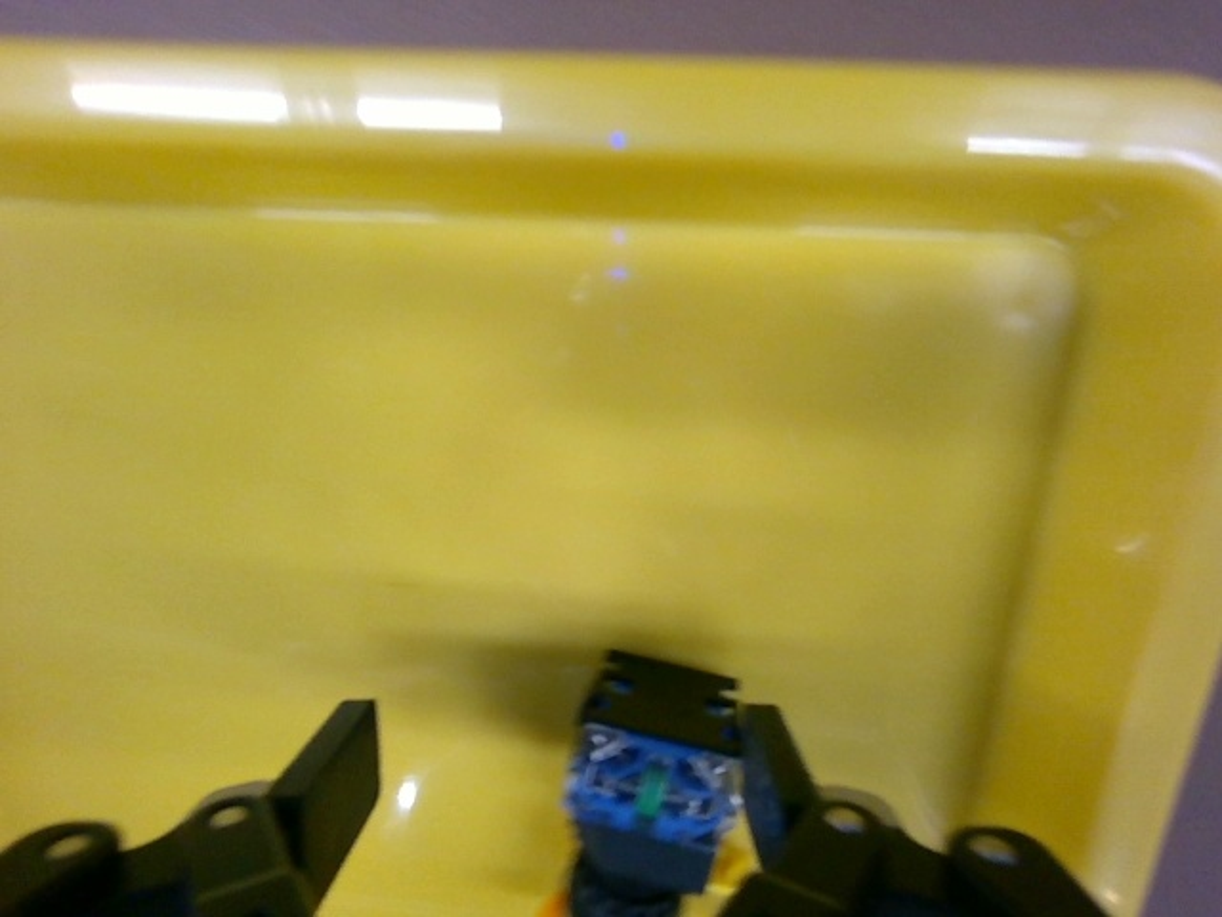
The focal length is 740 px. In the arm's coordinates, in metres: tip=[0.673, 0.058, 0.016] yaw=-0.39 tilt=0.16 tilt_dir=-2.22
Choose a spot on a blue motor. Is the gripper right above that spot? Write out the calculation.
Blue motor: at (648, 795)
Going straight down, the gripper lands at: (567, 730)
Offset right in the image ~ 0.018 m
Offset up in the image ~ -0.008 m
Image right, in the arm's axes = (cos(yaw), sin(yaw)) = (cos(-0.39), sin(-0.39)) = (0.925, -0.380)
Image up, in the arm's axes = (-sin(yaw), cos(yaw)) = (0.380, 0.925)
Move = offset right * image right + offset up * image up = 0.018 * (0.925, -0.380) + (-0.008) * (0.380, 0.925) = (0.014, -0.014) m
Target = tip + move = (0.673, 0.058) + (0.014, -0.014) = (0.687, 0.044) m
Length of the move = sqrt(0.014**2 + (-0.014)**2) = 0.01980 m
Lined up (within 0.02 m)? 0.01980 < 0.02, so yes
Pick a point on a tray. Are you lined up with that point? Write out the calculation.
Tray: at (573, 384)
Going straight down, the gripper lands at: (567, 730)
Offset right in the image ~ 0.002 m
Offset up in the image ~ 0.074 m
Image right, in the arm's axes = (cos(yaw), sin(yaw)) = (cos(-0.39), sin(-0.39)) = (0.925, -0.380)
Image up, in the arm's axes = (-sin(yaw), cos(yaw)) = (0.380, 0.925)
Move = offset right * image right + offset up * image up = 0.002 * (0.925, -0.380) + 0.074 * (0.380, 0.925) = (0.030, 0.068) m
Target = tip + move = (0.673, 0.058) + (0.030, 0.068) = (0.703, 0.126) m
Length of the move = sqrt(0.030**2 + 0.068**2) = 0.074 m
Lined up (within 0.02 m)? 0.074 >= 0.02, so no
